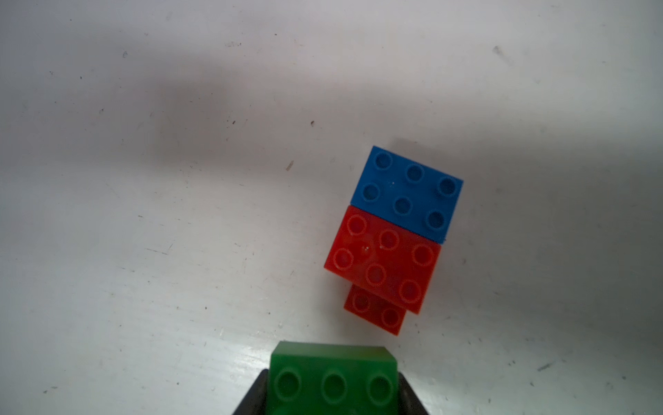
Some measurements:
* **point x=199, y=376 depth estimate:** 0.145 metres.
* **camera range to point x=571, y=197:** 0.130 metres.
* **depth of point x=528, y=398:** 0.128 metres.
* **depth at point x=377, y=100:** 0.142 metres.
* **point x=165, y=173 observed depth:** 0.152 metres.
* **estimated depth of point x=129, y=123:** 0.156 metres.
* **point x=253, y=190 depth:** 0.147 metres.
